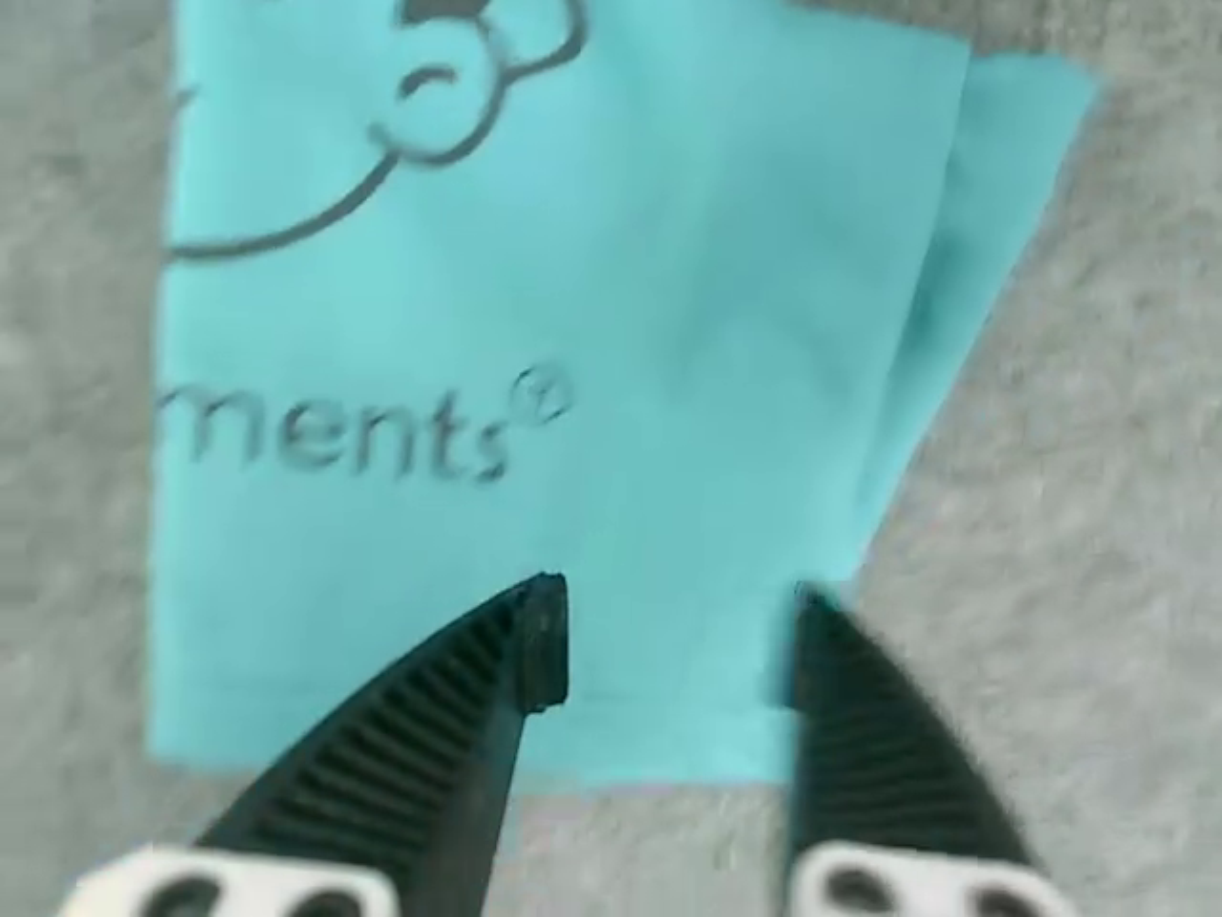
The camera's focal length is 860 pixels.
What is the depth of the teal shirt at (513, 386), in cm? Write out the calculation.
True span ≈ 16.9 cm
Opposite edges: (157, 371), (939, 406)
Apparent span = √((939 − 157)² + (406 − 371)²) = 783 px
Distance = focal length × true span ÷ apparent span = 860 × 16.9 ÷ 783 = 18.6 cm
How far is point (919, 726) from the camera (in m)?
0.097
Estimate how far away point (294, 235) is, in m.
0.172
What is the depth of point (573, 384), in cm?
18.6
